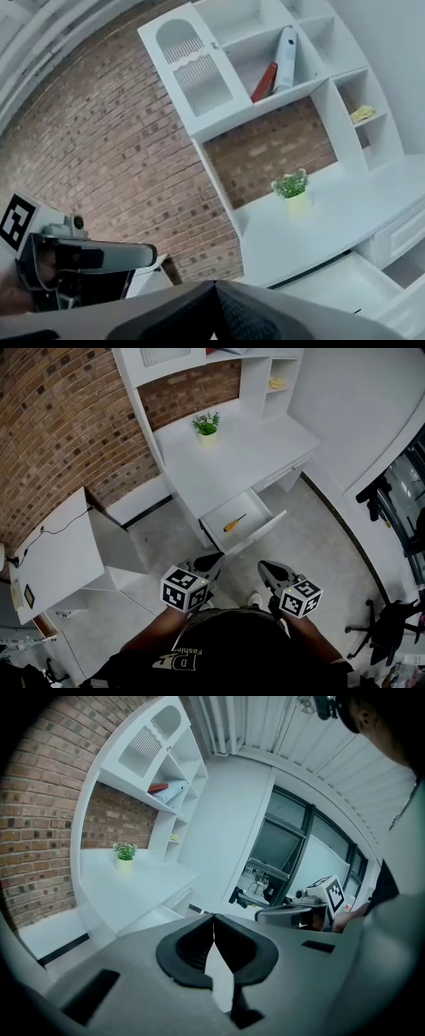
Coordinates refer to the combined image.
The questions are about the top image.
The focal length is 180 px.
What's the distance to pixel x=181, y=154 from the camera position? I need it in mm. It's 1088 mm away.
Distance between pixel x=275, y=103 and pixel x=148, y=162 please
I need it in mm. Straight line: 810 mm.
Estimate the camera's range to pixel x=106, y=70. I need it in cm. Its depth is about 113.7 cm.
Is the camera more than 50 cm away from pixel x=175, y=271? yep
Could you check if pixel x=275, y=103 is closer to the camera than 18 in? nope
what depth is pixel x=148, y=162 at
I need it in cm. 110.9 cm, roughly.
